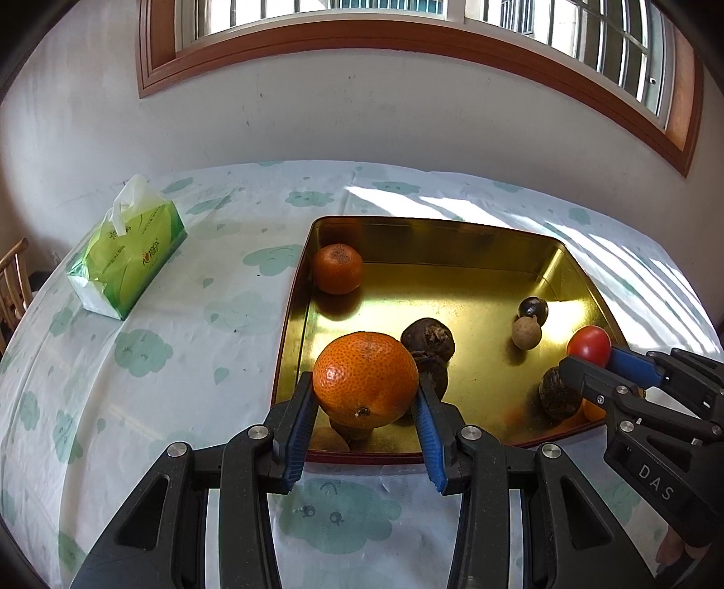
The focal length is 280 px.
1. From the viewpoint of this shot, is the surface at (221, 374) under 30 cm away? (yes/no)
Yes
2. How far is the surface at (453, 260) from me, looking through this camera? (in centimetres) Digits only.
24.8
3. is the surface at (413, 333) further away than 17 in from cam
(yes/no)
No
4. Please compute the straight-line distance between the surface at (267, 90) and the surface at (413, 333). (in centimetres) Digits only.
58.2
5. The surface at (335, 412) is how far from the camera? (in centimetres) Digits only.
10.1
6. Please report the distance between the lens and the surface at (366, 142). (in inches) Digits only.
20.0
